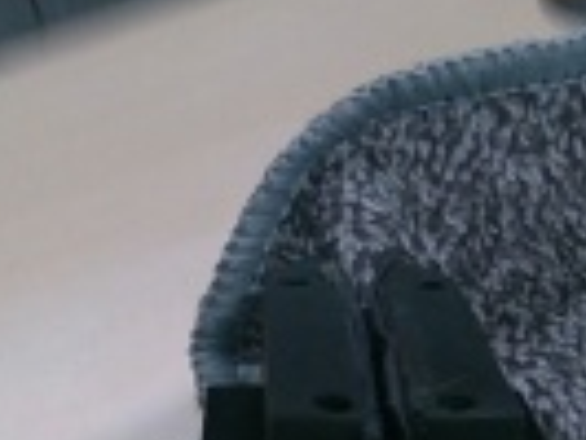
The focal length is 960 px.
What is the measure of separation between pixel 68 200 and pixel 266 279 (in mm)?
245

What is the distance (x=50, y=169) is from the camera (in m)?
0.359

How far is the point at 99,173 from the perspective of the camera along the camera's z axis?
35.9cm

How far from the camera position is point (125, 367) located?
310 mm

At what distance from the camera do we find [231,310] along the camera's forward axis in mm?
131

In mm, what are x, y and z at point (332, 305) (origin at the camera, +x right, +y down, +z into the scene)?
(4, 10, 107)

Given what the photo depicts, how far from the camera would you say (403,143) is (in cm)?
14.5

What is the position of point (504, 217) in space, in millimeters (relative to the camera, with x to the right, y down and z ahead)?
(35, 0, 159)

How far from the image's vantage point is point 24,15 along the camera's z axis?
4.557ft

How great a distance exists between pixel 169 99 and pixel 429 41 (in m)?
0.114

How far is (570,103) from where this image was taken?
162 millimetres

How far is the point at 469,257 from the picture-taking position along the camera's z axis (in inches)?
6.15

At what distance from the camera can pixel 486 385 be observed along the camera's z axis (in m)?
0.085

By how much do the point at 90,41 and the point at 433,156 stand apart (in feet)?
0.923

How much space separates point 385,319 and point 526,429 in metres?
0.026

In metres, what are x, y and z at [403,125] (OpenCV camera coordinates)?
(0.016, -0.014, 0.144)

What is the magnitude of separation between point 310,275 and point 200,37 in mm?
299
